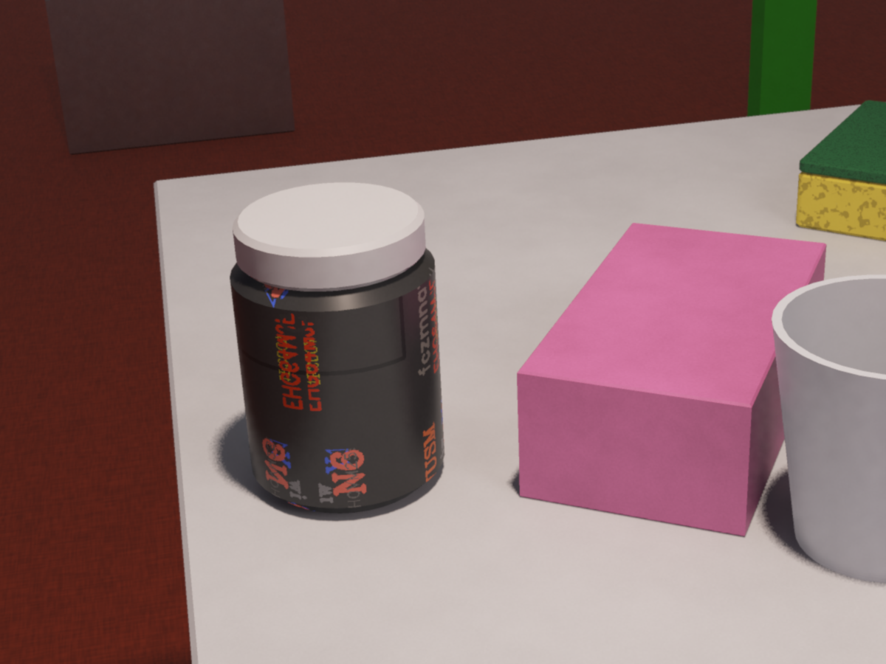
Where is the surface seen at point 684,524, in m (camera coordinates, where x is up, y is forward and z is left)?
(-0.065, 0.509, -0.082)

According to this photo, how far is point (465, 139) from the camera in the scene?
286.9cm

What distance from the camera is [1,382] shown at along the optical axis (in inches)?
80.07

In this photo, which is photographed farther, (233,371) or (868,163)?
(868,163)

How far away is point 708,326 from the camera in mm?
533

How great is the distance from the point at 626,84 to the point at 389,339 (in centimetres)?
272.5

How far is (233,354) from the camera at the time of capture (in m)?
0.64

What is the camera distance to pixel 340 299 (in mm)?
488

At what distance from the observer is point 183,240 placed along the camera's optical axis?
0.76 metres

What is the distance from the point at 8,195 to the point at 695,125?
6.674 feet

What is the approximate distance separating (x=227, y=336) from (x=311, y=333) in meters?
0.18

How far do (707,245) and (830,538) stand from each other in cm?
15.9

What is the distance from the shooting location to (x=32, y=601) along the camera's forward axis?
1575 millimetres

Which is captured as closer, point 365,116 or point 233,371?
point 233,371

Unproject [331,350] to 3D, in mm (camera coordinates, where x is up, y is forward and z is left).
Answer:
(-6, 492, 36)

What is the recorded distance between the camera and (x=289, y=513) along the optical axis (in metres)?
0.53

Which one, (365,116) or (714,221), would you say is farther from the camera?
(365,116)
